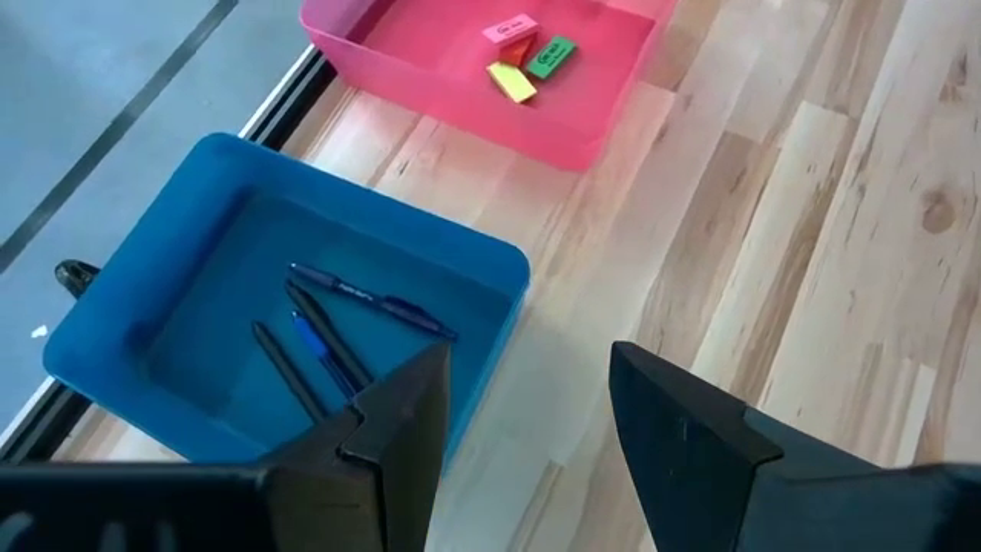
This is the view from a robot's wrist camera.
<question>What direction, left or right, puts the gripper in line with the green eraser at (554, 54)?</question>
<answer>Right</answer>
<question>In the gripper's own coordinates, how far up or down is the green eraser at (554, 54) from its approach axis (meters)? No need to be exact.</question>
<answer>Up by 0.09 meters</answer>
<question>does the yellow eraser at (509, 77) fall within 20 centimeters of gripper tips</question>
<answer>No</answer>
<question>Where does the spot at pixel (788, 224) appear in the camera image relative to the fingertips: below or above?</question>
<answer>Above</answer>
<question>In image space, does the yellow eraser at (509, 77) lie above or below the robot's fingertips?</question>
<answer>Above</answer>
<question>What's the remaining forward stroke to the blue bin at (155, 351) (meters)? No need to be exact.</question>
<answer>0.23 meters</answer>
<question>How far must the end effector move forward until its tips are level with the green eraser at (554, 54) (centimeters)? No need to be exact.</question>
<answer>36 centimeters</answer>
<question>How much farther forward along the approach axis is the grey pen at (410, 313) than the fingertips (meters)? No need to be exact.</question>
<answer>0.23 meters</answer>
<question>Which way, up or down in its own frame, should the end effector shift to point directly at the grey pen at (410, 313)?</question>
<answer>Down</answer>
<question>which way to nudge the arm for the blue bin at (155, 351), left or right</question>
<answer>Left</answer>
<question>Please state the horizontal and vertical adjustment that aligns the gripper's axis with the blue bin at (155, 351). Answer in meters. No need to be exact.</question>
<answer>Left by 0.26 meters / down by 0.12 meters</answer>
